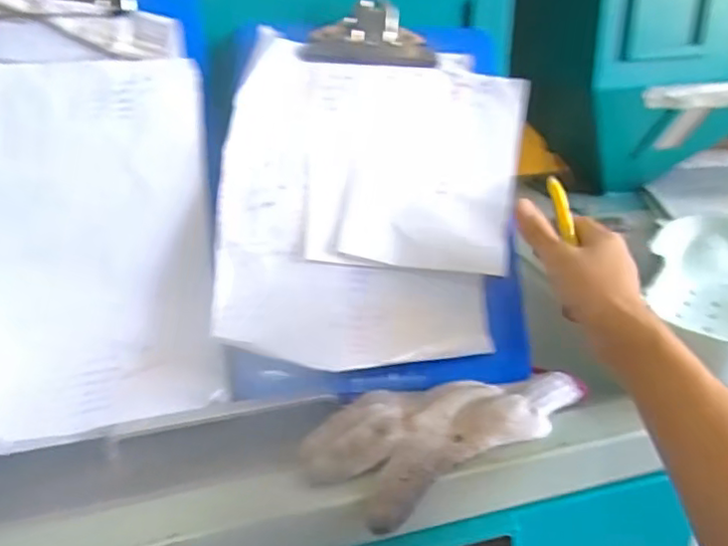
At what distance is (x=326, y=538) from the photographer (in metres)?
0.395

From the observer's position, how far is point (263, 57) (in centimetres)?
54.2

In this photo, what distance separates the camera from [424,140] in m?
0.540

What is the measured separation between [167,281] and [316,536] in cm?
23.1

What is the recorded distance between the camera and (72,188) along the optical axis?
0.489 metres

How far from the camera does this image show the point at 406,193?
0.518 m

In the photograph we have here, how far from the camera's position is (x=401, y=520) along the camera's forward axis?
1.307ft

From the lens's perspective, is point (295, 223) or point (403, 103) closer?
point (295, 223)

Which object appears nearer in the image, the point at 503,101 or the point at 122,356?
the point at 122,356

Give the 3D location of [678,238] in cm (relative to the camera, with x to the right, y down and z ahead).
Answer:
(33.1, -3.7, 67.5)

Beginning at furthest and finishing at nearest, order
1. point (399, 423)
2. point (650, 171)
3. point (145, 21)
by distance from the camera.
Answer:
point (650, 171), point (145, 21), point (399, 423)

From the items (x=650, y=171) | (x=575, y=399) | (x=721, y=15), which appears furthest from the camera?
(x=650, y=171)

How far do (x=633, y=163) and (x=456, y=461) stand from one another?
1.864ft

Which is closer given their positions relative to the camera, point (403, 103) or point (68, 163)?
point (68, 163)

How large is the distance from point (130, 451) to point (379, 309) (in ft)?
0.665

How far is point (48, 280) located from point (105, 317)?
0.164ft

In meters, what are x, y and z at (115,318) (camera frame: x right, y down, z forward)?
(-0.193, 0.036, 0.496)

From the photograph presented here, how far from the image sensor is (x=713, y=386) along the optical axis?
0.353m

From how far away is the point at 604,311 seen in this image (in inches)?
16.06

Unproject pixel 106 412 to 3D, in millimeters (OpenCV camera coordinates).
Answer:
(-184, 100, 458)

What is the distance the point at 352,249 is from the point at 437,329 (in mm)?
90

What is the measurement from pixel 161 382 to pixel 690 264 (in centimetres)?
51.5

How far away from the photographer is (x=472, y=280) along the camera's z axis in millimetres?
508
